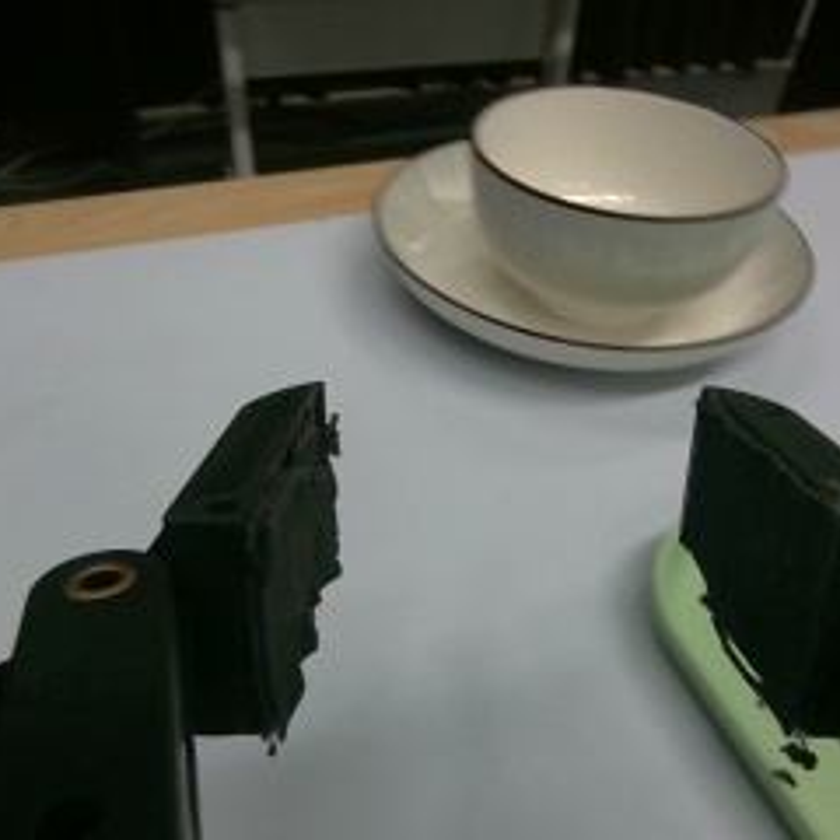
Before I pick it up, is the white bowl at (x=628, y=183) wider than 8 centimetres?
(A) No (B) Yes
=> (B)
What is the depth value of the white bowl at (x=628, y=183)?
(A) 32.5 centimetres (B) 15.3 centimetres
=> (A)
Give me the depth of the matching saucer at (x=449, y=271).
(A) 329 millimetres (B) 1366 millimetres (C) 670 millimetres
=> (A)
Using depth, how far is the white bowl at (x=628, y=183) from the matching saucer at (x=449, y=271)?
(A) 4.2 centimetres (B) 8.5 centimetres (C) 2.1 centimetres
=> (B)
